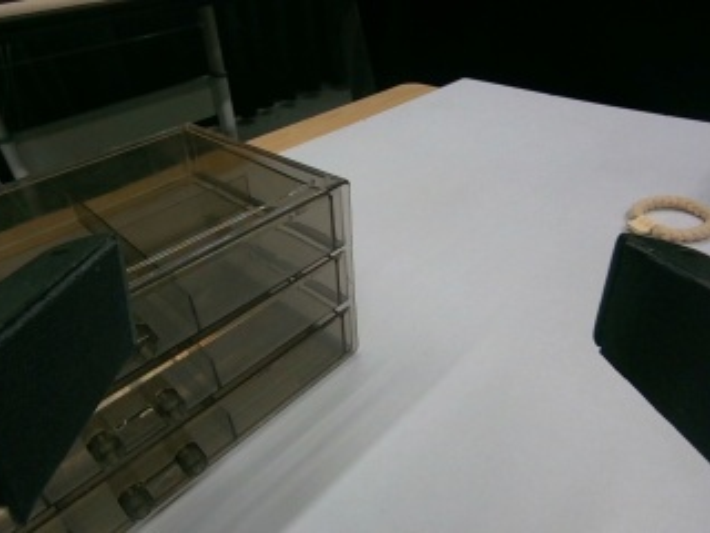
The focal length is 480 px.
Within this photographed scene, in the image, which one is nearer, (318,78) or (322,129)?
(322,129)

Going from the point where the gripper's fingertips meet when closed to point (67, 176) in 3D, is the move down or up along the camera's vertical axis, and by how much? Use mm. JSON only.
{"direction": "up", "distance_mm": 49}

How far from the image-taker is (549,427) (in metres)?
0.226

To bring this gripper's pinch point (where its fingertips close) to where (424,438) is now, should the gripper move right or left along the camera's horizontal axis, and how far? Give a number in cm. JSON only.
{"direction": "right", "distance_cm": 2.8}

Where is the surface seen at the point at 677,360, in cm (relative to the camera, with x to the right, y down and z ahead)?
(5.0, 1.5, 7.7)

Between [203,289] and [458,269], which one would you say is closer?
[203,289]

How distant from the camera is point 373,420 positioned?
0.232 metres

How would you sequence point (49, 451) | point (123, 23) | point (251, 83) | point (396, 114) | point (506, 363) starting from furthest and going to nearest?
point (251, 83)
point (123, 23)
point (396, 114)
point (506, 363)
point (49, 451)

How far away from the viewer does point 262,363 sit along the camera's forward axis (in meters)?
0.215

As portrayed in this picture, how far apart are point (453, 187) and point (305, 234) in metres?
0.248

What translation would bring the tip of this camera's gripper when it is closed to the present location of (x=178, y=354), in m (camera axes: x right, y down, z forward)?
(-0.071, 0.031, 0.067)

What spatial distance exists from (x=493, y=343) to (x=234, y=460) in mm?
150

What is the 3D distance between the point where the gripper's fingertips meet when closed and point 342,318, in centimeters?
13.8

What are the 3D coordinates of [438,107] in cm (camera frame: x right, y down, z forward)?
(10.1, -19.4, 59.5)

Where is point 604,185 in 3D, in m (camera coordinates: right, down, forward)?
(0.208, -0.068, 0.411)

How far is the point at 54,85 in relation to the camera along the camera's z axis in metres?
1.454

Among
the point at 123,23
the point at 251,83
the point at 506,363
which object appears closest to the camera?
the point at 506,363

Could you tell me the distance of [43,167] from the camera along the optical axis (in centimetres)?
147.0

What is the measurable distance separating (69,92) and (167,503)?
5.504 ft

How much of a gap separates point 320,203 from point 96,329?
0.133 meters

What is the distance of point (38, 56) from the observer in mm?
1397

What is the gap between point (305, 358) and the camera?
23.7 cm

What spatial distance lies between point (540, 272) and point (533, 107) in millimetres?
328

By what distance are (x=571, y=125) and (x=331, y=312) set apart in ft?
1.350

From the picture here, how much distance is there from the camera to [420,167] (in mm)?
457

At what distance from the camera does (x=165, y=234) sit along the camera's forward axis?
264mm

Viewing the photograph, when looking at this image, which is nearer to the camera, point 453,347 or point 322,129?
point 453,347
